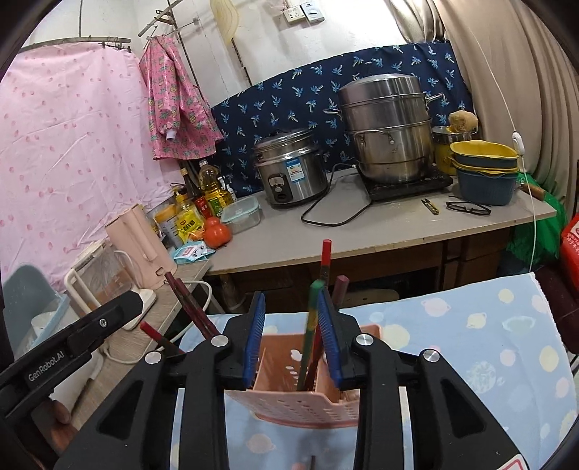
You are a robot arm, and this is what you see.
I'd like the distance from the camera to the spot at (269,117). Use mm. Around 897 millimeters
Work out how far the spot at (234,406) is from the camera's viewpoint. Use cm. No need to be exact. Around 28 centimeters
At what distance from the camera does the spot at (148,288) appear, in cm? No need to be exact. Around 56 centimeters
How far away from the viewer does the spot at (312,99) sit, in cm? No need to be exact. Around 81 centimeters
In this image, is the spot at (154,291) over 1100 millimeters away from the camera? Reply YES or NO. NO
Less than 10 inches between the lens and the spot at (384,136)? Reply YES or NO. NO
